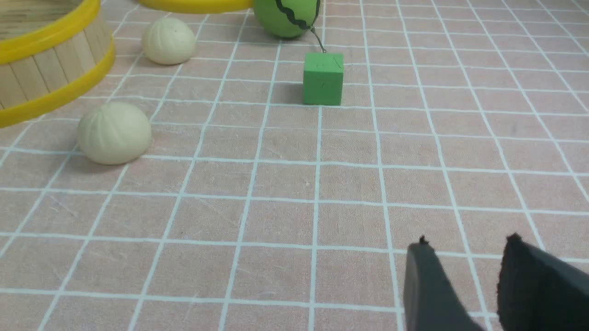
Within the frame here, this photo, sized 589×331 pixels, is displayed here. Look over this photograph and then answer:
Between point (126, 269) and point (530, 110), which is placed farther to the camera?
point (530, 110)

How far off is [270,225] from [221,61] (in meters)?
0.228

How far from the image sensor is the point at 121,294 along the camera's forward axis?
0.248 m

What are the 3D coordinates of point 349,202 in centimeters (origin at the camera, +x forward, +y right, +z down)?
(29.7, 3.9, 2.3)

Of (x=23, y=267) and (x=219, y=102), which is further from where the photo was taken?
(x=219, y=102)

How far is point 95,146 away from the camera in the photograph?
0.313m

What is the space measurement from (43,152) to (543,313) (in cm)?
35.5

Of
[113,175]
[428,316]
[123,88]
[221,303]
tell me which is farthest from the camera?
[123,88]

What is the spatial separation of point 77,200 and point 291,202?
153 mm

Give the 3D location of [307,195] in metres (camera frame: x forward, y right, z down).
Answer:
(0.302, 0.010, 0.018)

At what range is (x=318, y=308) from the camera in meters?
0.240

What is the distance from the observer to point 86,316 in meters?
0.238

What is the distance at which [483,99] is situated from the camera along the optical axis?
0.386 metres

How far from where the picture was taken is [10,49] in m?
0.326

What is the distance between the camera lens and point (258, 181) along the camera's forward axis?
313 mm

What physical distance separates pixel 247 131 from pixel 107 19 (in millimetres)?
293

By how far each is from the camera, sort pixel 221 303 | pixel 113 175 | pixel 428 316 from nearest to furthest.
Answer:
pixel 428 316, pixel 221 303, pixel 113 175

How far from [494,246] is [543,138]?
0.431 feet

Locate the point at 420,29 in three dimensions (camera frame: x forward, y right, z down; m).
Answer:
(0.490, 0.148, -0.165)

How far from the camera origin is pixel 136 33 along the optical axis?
0.490 m

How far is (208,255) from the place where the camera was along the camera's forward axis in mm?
266

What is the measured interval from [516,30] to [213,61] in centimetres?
34.7
